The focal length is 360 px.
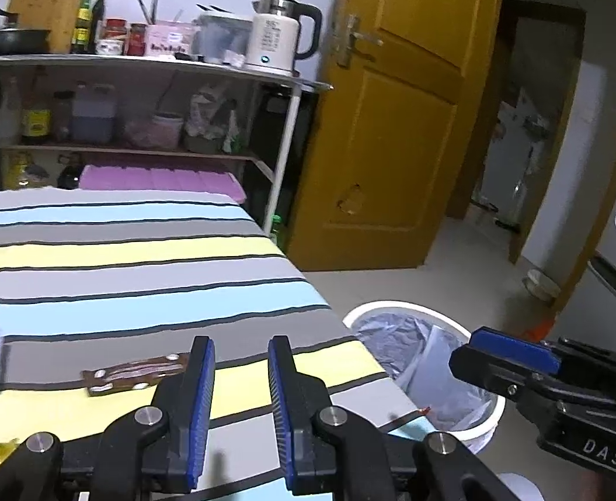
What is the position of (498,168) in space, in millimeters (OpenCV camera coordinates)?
(1877, -772, 3078)

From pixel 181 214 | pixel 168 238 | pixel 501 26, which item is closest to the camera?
pixel 168 238

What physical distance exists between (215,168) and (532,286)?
202.8 centimetres

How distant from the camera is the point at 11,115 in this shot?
0.836m

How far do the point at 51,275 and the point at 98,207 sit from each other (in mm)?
166

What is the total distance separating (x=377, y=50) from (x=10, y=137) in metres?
1.323

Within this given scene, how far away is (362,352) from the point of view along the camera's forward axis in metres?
0.339

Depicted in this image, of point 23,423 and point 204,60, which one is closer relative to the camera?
point 23,423

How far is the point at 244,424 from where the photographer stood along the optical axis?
9.12 inches

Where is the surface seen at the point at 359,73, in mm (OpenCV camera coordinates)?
(195, -597, 1116)

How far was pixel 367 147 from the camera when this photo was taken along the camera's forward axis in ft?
4.240

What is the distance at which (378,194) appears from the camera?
1.432 meters

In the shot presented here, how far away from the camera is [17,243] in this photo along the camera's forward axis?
1.018 ft

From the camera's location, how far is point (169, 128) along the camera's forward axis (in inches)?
45.05

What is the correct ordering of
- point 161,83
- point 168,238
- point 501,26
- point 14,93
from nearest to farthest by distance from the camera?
point 168,238 < point 14,93 < point 161,83 < point 501,26

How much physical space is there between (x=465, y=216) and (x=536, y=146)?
135.6 cm

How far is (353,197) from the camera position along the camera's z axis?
1.381 meters

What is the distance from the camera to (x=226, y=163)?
1.367 meters

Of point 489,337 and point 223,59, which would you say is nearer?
point 489,337

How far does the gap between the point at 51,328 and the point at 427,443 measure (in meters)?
0.294

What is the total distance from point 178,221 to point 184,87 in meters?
1.015

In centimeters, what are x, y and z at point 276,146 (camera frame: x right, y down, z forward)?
(-10.8, -38.1, 127.8)

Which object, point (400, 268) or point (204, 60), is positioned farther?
point (400, 268)
